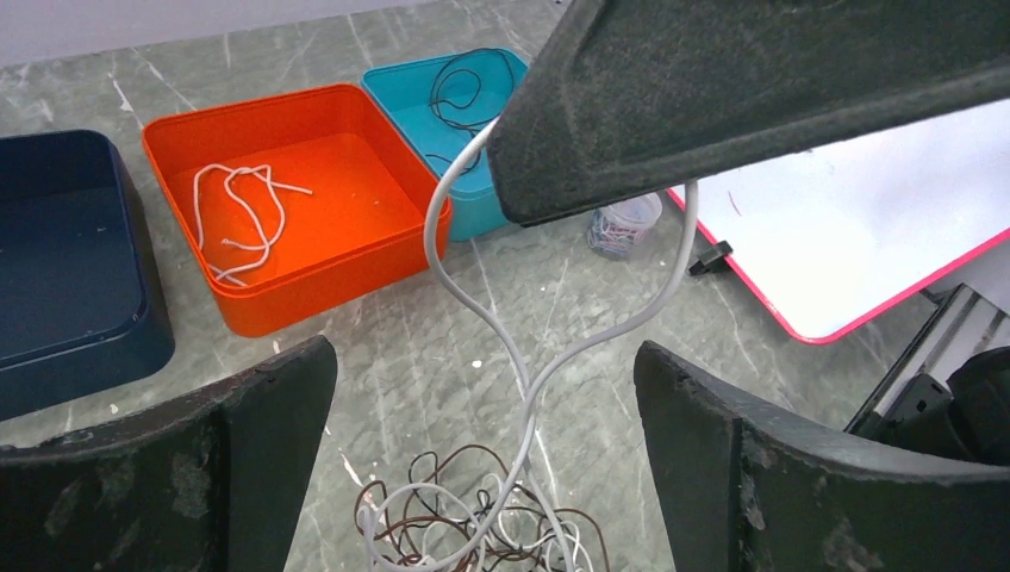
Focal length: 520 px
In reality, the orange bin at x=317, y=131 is 19.2 centimetres wide.
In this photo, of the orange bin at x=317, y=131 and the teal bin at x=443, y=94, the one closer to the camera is the orange bin.
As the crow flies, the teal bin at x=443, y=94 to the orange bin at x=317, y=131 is 15.1 centimetres.
